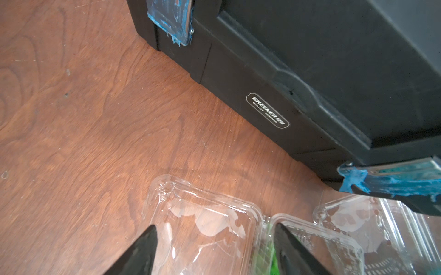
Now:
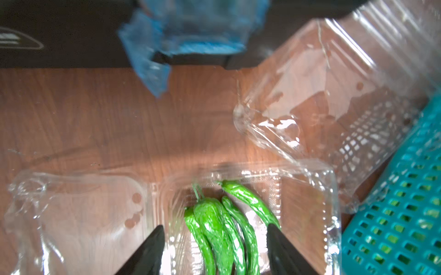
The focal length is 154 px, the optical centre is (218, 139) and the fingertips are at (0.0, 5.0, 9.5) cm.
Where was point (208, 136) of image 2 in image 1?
[296, 209]
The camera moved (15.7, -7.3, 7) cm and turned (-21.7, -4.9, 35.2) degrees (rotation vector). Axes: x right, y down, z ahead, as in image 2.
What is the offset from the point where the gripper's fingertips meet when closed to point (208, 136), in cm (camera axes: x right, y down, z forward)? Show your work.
In image 1: (296, 209)
Lens distortion: small
Without the rotation = (296, 209) rotated by (21.7, 4.9, -35.2) degrees = (319, 91)
Parallax in x = 319 - 208 = 111 px
Pixels from centre = 319 - 218 = 101 px
Depth = (focal length × move right - pixels from centre × move ahead) / parallax = (154 × 15.7 - 101 × 7) / 111 = (2417.8 - 707) / 111 = 1710.8 / 111 = 15.4 cm
Right of the camera = (x - centre x) × depth / focal length = (208 - 218) × 15.4 / 154 = -1.0 cm
Down from the camera = (y - centre y) × depth / focal length = (136 - 139) × 15.4 / 154 = -0.3 cm
Offset = (right, down, depth) - fingertips = (-1.0, -0.3, 15.4) - (0.0, 5.0, 9.5) = (-1.0, -5.3, 5.9) cm
Is that point where the fingertips would close? no
